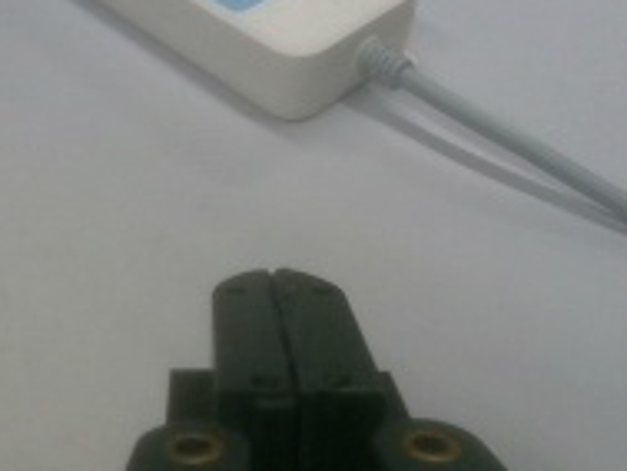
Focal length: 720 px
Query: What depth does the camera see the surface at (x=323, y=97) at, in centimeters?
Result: 26.2 cm
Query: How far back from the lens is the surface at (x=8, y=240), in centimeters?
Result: 21.4 cm
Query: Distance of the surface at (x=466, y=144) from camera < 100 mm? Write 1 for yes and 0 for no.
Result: 0
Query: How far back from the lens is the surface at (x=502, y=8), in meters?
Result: 0.323 m
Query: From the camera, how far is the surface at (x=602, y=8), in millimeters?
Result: 330 mm
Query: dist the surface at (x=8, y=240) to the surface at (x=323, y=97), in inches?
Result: 4.7 in
